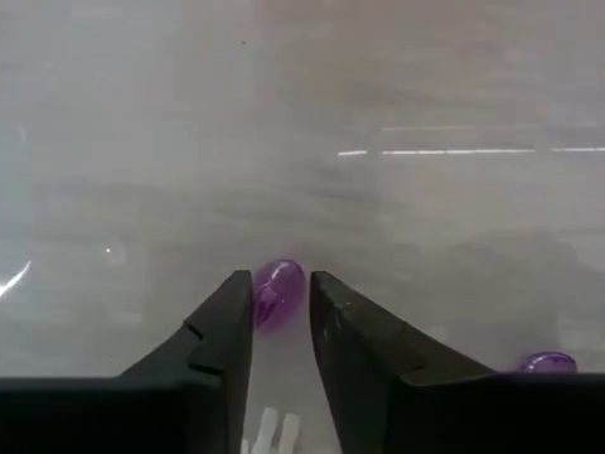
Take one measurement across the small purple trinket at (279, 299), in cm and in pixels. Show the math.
True size ≈ 1.9 cm
Edges: (279, 260), (279, 325)
Size in the image = 325 - 260 = 65 px
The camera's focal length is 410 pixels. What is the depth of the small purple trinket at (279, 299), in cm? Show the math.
Depth = focal length · true size / size in the image = 410 · 1.9 / 65 = 12.0 cm
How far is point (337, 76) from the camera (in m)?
0.112
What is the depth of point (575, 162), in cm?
10.3
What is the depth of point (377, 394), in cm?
6.7
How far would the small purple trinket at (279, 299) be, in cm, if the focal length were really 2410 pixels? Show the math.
Depth = focal length · true size / size in the image = 2410 · 1.9 / 65 = 70.4 cm
